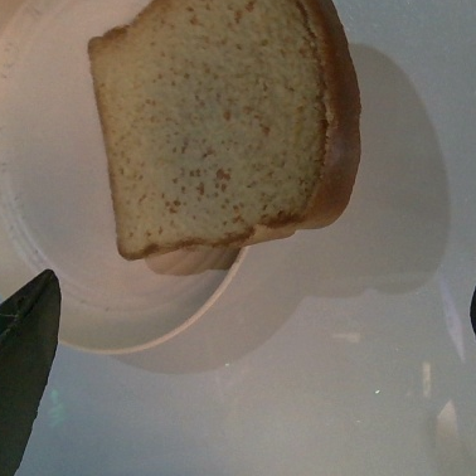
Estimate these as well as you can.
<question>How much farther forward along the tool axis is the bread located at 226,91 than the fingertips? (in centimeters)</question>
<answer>10.0</answer>
